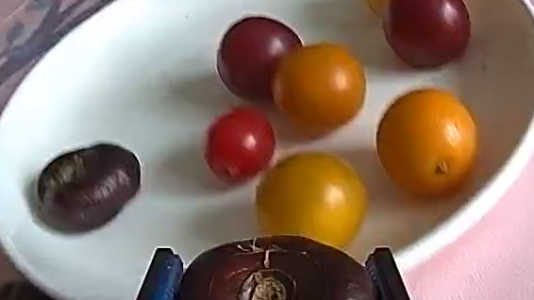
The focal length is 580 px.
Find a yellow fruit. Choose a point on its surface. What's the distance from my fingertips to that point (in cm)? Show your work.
Where the fingertips would meet: at (280, 278), depth ≈ 12.9 cm
Yellow fruit: at (312, 199), depth ≈ 17.9 cm
Ahead = object depth − fingertip depth = 17.9 − 12.9 = 5.0 cm
Right of the fingertips ≈ 1.0 cm
Down from the fingertips ≈ -1.1 cm
Distance = √(ahead² + right² + down²) = √(5.0² + 1.0² + (-1.1)²) = 5.2 cm
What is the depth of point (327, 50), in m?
0.232
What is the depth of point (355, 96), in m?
0.230
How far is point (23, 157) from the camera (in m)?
0.259
